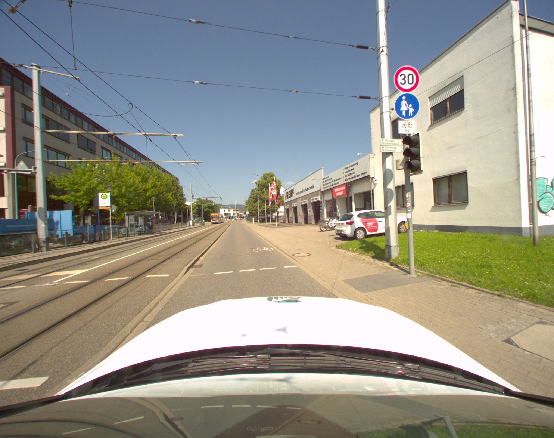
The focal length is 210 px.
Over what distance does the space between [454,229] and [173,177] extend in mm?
49654

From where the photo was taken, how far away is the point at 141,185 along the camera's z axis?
32.4 meters

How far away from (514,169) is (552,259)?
204 inches

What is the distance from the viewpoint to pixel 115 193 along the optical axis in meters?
25.5

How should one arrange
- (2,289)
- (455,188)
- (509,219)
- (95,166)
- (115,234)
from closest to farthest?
(2,289) → (509,219) → (455,188) → (115,234) → (95,166)

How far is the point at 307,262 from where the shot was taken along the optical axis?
676 centimetres

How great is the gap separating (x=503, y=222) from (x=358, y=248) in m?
5.86

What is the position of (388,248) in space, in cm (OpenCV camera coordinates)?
(325, 91, 624)

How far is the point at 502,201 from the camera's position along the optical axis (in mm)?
8115

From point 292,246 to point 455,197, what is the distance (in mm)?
8364

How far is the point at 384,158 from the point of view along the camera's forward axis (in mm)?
6286

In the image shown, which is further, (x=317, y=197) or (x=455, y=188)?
(x=317, y=197)

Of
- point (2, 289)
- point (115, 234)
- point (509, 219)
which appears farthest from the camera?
point (115, 234)

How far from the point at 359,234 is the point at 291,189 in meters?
27.9

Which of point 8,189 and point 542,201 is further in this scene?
point 8,189

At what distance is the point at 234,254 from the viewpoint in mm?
8987

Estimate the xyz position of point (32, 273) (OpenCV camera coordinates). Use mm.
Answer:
(-7974, 1750, 6649)

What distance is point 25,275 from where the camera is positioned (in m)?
6.21

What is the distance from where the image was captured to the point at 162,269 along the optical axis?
20.7 ft

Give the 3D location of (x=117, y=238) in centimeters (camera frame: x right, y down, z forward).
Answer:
(-1407, 179, 1779)

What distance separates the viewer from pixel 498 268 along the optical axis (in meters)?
4.25

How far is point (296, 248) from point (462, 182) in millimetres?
8522

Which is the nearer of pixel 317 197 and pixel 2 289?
pixel 2 289
